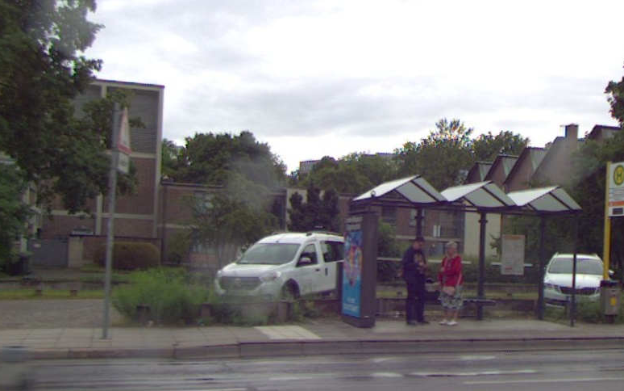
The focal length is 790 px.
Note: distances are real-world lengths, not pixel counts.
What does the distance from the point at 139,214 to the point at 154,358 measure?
63952 millimetres

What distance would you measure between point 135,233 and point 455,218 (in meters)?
30.0

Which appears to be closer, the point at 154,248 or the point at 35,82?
the point at 35,82

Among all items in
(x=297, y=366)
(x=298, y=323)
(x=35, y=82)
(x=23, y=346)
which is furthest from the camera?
(x=35, y=82)

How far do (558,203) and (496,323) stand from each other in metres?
3.14

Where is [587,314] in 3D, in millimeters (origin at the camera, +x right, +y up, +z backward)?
(6031, -2487, -16802)

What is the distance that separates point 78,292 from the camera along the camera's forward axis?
23401 mm

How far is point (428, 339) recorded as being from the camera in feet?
43.5

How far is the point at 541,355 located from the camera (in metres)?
12.0

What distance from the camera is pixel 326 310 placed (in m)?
16.8

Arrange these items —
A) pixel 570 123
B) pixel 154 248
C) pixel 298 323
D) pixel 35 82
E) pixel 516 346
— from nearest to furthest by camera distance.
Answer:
1. pixel 516 346
2. pixel 298 323
3. pixel 35 82
4. pixel 154 248
5. pixel 570 123

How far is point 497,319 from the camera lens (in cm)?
1599

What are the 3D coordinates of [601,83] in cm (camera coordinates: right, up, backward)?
(1468, 543, -3949)

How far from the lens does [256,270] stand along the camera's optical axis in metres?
17.1

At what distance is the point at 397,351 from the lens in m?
12.9

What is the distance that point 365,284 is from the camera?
49.5 feet

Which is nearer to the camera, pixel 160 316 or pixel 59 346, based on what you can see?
pixel 59 346

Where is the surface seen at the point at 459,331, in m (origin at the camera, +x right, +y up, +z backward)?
(2.63, -2.32, -13.82)

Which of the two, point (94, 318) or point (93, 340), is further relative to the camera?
point (94, 318)

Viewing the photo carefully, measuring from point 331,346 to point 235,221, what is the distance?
28.3 meters

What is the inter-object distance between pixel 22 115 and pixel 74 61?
4.50 meters

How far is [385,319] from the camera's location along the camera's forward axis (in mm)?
15947

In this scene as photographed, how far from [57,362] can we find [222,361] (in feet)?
7.77
